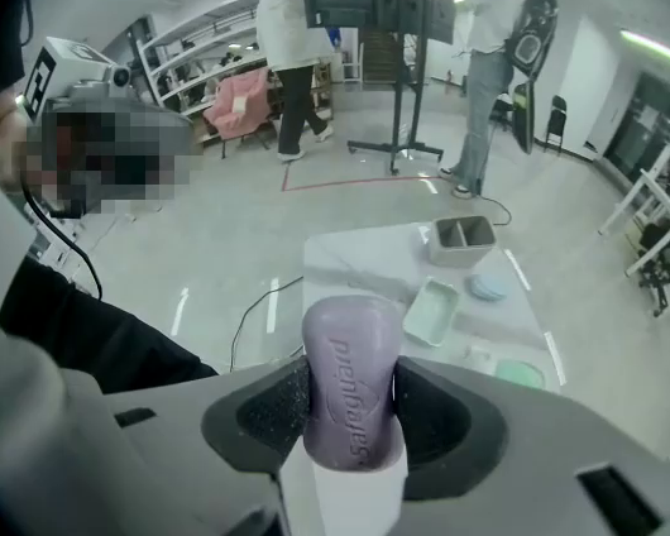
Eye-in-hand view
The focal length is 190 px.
the spot at (400, 220) observed depth: 108.2 cm
dish position in the image: (432, 311)
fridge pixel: not in this picture
